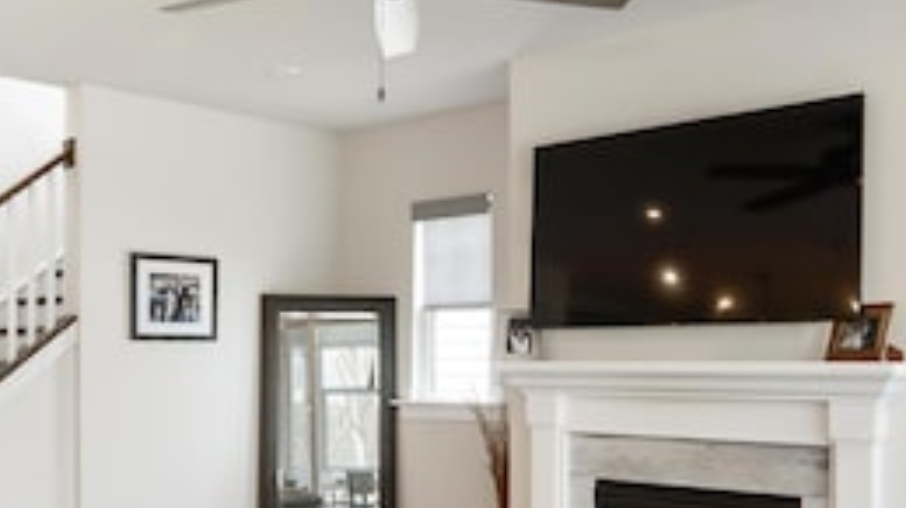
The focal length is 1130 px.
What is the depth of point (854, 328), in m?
4.000
